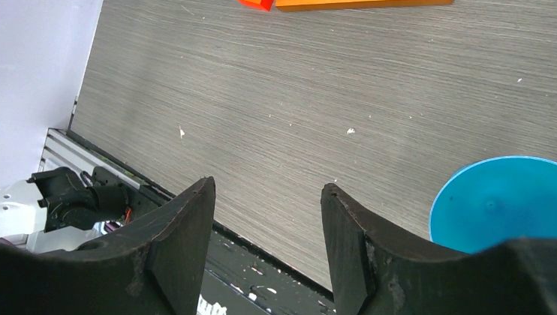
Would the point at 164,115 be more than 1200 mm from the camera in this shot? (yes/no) No
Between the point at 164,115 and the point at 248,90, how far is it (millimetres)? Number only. 174
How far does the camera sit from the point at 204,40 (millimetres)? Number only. 511
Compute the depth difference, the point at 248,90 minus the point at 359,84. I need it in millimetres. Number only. 76
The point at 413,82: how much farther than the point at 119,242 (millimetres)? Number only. 285
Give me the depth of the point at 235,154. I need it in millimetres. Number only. 474
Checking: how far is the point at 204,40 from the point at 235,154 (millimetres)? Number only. 194
